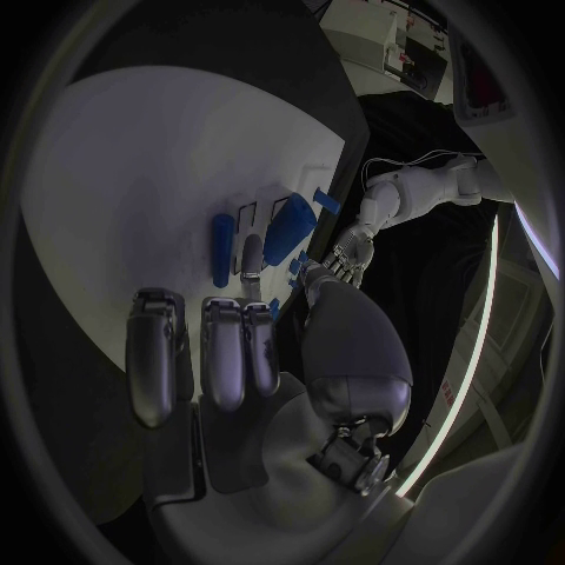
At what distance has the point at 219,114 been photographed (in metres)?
0.066

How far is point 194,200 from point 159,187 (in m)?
0.025

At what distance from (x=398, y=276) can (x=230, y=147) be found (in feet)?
3.085

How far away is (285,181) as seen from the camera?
158 millimetres

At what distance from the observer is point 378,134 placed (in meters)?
0.779

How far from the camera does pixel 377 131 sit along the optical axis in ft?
2.535

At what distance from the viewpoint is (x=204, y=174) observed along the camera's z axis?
80mm

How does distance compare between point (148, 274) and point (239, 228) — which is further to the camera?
point (239, 228)

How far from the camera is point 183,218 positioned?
0.082 m

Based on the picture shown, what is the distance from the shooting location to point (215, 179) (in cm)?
8.9

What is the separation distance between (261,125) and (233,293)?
5.59 inches

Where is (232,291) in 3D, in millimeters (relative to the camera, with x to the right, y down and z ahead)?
(-54, 8, 178)

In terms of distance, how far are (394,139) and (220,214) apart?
129.5 centimetres

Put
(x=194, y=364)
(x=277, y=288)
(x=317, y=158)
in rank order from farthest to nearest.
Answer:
(x=277, y=288), (x=317, y=158), (x=194, y=364)

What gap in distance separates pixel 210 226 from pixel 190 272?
0.031 meters

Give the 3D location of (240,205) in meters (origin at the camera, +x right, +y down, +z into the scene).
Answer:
(-0.031, -0.050, 0.120)

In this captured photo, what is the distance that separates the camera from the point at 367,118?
760mm

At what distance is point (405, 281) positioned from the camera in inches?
28.17

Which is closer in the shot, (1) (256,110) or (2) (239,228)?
(1) (256,110)

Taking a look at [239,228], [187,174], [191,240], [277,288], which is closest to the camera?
[187,174]

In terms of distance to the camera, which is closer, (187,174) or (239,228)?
(187,174)

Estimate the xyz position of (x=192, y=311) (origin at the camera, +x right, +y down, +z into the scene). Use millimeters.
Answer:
(-78, 21, 130)
